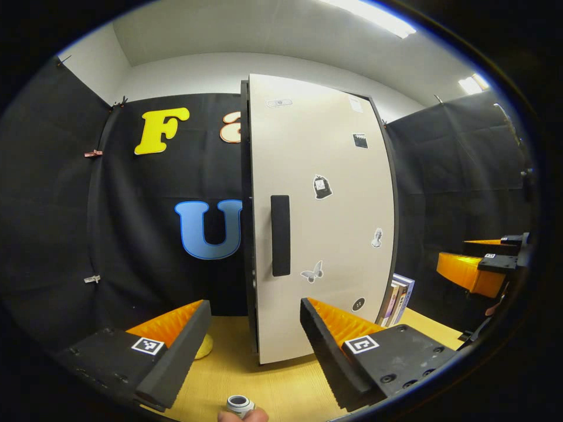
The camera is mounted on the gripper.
Prompt: What is the direct line distance between the spot at (172, 210) and the spot at (168, 133) in millimetres?
Response: 482 mm.

Prompt: the spot at (209, 78) vs the spot at (312, 330), which is further away
Response: The spot at (209, 78).

Prompt: If you measured straight from the spot at (223, 179) to the spot at (169, 335) with a ruler, what would you get in millimetres?
Response: 846 mm.

